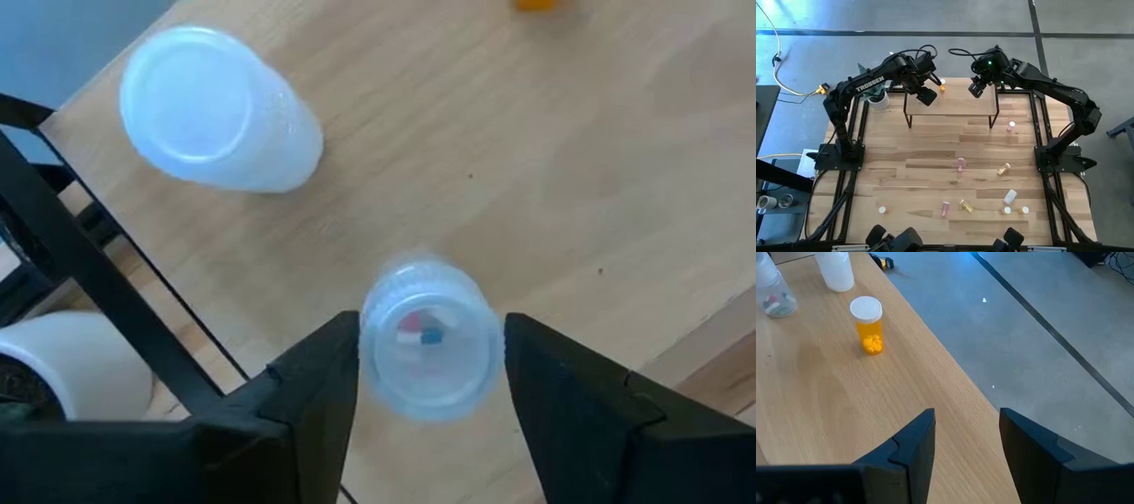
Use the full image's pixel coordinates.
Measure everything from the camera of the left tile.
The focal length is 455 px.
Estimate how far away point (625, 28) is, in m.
0.148
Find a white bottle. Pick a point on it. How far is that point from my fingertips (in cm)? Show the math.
Where the fingertips would meet: pixel (441, 334), depth ≈ 11.0 cm
White bottle: pixel (216, 112), depth ≈ 9.4 cm
Forward = object depth - fingertip depth = 9.4 - 11.0 = -1.6 cm
Right of the fingertips ≈ -4.8 cm
Down from the fingertips ≈ -4.9 cm
Distance = √(forward² + right² + down²) = √((-1.6)² + (-4.8)² + (-4.9)²) = 7.0 cm
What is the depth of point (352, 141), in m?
0.153
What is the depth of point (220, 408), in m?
0.063
